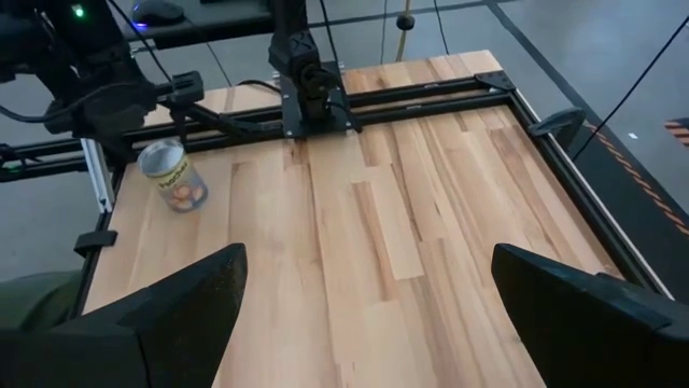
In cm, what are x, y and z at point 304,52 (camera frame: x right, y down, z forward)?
(-6.0, -22.0, 53.2)

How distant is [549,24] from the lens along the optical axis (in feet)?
8.054

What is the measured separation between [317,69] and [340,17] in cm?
243.8

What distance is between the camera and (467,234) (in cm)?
51.0

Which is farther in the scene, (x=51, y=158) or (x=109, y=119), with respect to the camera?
(x=51, y=158)

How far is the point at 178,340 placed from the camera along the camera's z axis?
0.229 ft

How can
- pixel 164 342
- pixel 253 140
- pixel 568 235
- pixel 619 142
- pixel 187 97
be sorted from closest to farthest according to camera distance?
pixel 164 342, pixel 187 97, pixel 568 235, pixel 253 140, pixel 619 142

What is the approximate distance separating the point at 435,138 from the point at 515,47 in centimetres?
213.5

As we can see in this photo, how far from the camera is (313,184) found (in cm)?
58.5

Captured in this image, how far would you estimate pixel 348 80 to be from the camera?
0.749 meters

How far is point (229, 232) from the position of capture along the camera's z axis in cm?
53.9

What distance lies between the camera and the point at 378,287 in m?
0.471

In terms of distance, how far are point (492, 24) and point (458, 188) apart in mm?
2471

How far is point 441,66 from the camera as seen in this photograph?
76.2 centimetres

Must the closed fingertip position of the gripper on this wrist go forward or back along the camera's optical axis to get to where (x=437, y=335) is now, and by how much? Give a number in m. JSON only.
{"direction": "forward", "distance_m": 0.319}

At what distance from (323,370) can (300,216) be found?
0.225 metres

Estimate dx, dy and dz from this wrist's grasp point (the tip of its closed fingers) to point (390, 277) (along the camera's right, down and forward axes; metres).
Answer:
(0.053, 0.091, 0.369)

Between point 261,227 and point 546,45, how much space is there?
2.523m

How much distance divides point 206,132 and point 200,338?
0.652m

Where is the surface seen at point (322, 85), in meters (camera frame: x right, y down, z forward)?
(-0.035, -0.186, 0.585)

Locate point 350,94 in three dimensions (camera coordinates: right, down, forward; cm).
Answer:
(1.5, -21.0, 71.7)

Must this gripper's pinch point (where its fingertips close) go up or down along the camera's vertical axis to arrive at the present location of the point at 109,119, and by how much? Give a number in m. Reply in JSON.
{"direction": "up", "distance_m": 0.106}

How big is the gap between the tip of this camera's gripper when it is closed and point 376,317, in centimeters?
36.5

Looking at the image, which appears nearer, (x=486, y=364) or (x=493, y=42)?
(x=486, y=364)

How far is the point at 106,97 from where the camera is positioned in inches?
15.31

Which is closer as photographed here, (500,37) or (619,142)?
(619,142)

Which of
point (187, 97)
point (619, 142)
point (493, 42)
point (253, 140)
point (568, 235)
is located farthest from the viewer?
point (493, 42)
